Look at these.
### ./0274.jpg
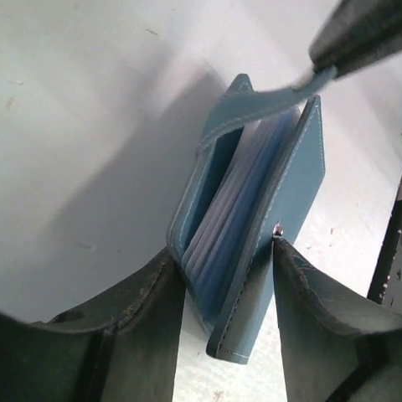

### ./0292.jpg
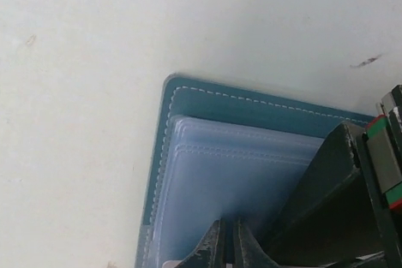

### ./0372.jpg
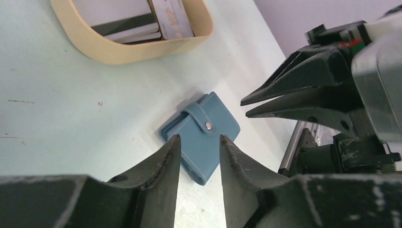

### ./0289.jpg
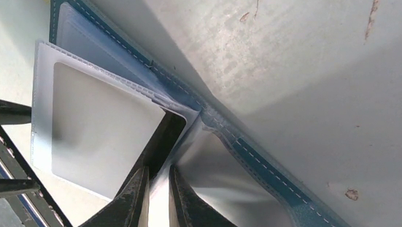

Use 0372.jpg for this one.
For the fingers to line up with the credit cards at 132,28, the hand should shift 72 millimetres to the left.
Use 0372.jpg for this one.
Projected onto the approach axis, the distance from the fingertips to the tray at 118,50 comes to 82 millimetres.
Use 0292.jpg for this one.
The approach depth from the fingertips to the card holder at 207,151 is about 18 millimetres.
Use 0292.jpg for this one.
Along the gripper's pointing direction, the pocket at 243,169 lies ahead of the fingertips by 18 millimetres.
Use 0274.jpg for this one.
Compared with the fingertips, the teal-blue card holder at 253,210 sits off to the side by 9 millimetres to the right.
